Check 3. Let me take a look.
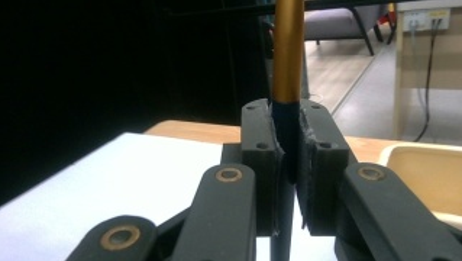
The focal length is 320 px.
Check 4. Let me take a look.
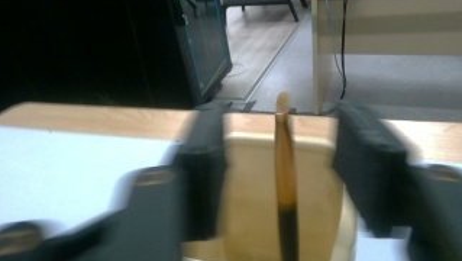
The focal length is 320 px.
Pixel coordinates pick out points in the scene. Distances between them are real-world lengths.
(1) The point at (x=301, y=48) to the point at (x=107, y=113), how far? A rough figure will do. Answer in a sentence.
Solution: Measured in 3D, the distance from the point at (x=301, y=48) to the point at (x=107, y=113) is 86 inches.
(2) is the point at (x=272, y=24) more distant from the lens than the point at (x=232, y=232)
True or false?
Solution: true
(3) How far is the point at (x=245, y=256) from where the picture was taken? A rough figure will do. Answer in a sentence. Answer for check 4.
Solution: The camera's distance to the point at (x=245, y=256) comes out to 8 inches.
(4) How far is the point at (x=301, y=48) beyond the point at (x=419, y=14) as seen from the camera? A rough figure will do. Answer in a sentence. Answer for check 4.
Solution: Depth-wise, the point at (x=301, y=48) exceeds the point at (x=419, y=14) by 50 inches.
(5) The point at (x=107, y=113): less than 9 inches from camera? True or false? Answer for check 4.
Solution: false
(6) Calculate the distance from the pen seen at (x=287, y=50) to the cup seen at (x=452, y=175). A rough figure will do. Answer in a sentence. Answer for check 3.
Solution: Measured point to point, the pen seen at (x=287, y=50) and the cup seen at (x=452, y=175) are 8 inches apart.
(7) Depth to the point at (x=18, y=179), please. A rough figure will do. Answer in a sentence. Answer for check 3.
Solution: Measured from the camera, the point at (x=18, y=179) is 44 inches away.
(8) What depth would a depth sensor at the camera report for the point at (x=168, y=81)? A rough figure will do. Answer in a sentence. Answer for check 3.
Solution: The estimated depth of the point at (x=168, y=81) from the camera is 61 inches.
